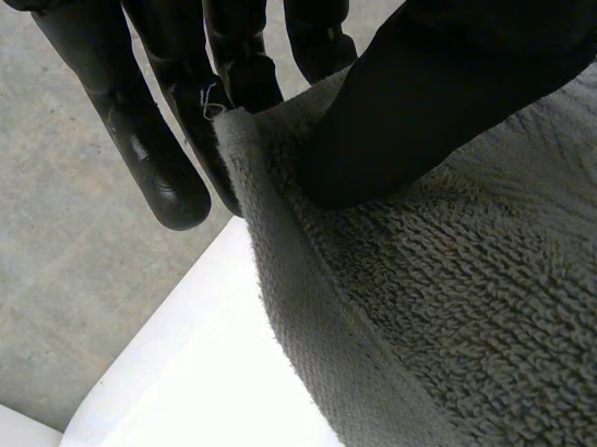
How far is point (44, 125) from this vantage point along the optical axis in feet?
1.463

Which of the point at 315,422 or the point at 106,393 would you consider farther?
the point at 106,393

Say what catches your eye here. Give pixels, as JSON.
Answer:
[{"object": "towel", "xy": [472, 317]}]

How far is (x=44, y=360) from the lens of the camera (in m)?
0.490

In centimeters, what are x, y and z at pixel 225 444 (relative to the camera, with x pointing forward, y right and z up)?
(22.1, -3.8, -11.5)

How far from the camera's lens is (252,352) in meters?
0.263

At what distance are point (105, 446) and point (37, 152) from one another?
30.1 centimetres

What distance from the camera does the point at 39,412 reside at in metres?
0.495

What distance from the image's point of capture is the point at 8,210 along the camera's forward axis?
0.451m

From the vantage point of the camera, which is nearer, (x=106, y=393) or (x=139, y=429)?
(x=139, y=429)

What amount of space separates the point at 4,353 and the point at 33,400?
66mm

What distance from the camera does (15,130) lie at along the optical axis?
0.439 metres

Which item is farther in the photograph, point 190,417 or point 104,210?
point 104,210

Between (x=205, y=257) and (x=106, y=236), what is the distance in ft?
0.375

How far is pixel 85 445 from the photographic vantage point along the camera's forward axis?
0.396 m

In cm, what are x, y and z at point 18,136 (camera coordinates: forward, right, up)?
(44.1, -29.1, 9.0)

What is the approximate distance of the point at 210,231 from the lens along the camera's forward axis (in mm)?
520
